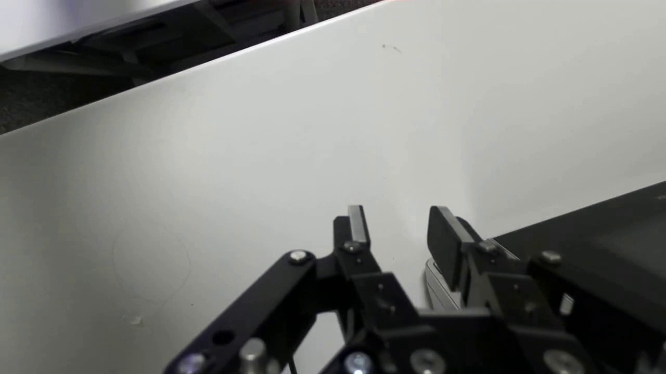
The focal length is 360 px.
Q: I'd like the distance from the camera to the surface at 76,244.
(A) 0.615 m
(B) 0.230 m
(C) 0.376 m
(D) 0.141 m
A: C
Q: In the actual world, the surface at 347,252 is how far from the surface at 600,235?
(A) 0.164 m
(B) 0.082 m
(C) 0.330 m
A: C
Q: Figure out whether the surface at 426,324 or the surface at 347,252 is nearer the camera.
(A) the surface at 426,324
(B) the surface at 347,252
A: A
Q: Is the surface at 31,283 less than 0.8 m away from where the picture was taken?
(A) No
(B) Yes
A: B
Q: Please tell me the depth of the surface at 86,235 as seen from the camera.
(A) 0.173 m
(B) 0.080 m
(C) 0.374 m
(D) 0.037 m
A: C
